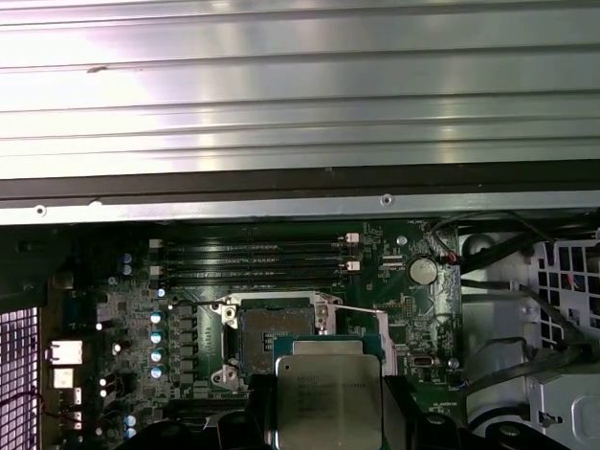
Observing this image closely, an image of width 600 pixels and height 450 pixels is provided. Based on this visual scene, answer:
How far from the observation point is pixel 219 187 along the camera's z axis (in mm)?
148

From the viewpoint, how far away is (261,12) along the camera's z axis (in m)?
0.331

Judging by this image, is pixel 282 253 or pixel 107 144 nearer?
pixel 282 253

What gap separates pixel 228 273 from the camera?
0.966 feet

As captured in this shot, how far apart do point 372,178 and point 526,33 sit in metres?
0.281

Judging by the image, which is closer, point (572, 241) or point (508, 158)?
point (572, 241)

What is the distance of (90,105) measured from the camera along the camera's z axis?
0.333 m

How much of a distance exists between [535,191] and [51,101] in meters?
0.378

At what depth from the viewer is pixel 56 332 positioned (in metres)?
0.277

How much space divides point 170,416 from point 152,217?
208 millimetres

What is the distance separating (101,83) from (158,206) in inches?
9.80

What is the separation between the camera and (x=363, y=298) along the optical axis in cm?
29.1

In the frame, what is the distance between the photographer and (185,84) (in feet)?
1.084

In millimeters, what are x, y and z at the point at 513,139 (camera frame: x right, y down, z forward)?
(181, -73, 320)

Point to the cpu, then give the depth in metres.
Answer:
[327,401], 0.141 metres

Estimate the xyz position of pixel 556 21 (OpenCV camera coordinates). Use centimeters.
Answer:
(21.7, -17.2, 32.0)

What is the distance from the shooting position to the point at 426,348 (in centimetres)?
28.7
